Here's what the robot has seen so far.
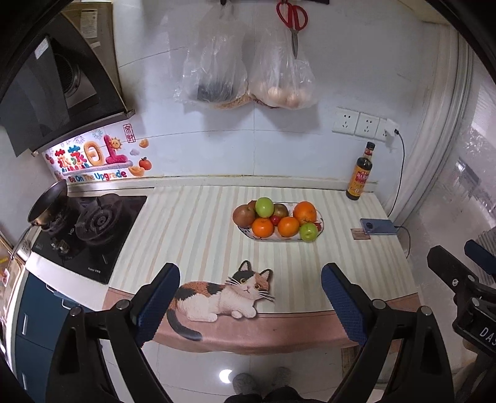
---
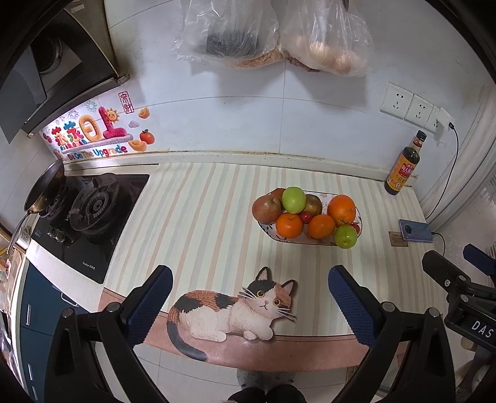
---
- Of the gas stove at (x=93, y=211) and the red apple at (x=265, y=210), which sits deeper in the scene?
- The gas stove
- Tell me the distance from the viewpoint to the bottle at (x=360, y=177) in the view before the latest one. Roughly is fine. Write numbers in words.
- Six hundred nineteen millimetres
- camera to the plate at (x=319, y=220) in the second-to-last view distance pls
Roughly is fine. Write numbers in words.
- Five hundred ninety-eight millimetres
